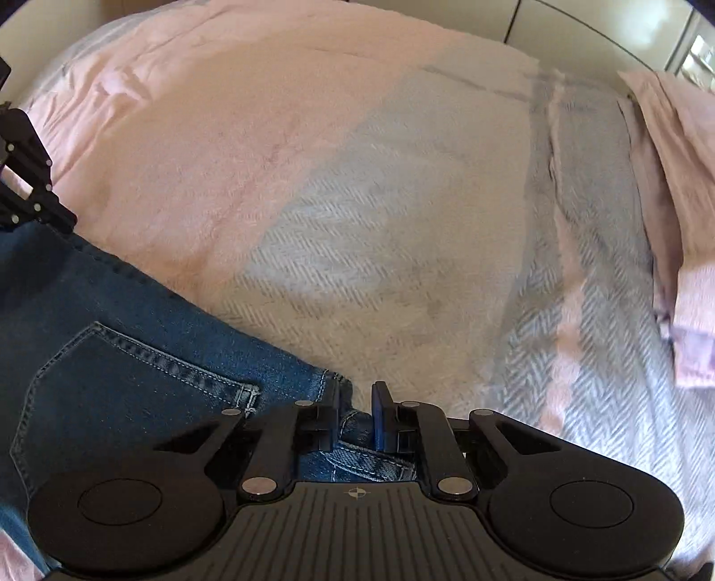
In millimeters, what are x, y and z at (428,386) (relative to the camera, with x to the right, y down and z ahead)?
(52, 47, 204)

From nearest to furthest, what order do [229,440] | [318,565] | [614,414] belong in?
[318,565] < [229,440] < [614,414]

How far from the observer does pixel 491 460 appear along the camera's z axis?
0.07 meters

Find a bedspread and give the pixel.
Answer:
[380, 250]

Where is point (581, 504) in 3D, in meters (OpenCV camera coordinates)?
(0.045, 0.036, 0.043)

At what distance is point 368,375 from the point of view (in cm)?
20.8

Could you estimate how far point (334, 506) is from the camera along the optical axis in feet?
0.17

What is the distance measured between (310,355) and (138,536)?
17.6 centimetres

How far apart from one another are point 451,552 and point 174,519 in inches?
1.82

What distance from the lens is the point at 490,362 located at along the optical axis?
21.2 cm

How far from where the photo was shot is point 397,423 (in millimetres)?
101

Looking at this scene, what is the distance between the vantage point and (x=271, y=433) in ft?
0.26

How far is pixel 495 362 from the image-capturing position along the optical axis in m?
0.21

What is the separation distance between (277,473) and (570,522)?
0.192ft

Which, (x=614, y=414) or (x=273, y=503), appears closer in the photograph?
(x=273, y=503)

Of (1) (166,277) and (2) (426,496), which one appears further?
(1) (166,277)

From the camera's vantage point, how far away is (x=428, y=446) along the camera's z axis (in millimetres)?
74

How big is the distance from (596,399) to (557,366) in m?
0.05
